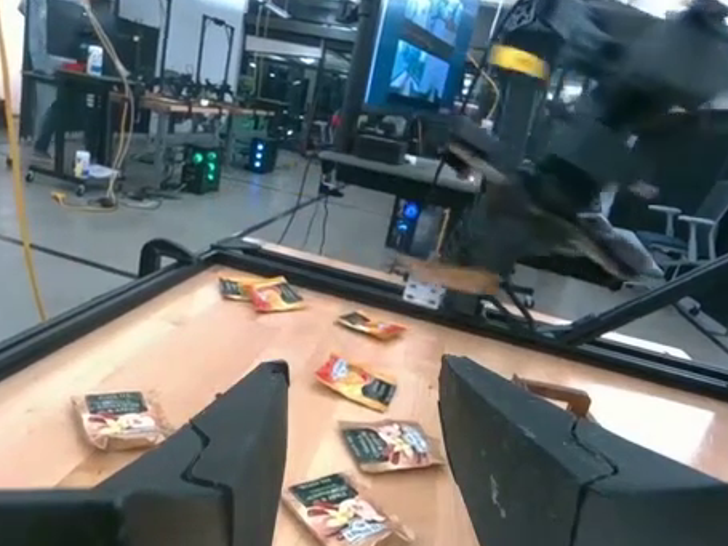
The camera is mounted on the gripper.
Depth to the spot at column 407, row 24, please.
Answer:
I'd estimate 4.1 feet.
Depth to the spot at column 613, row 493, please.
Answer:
It's 0.2 feet away.
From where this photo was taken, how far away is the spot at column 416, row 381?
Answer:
Close to 1.8 feet.
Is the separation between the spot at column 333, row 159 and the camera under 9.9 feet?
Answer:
Yes
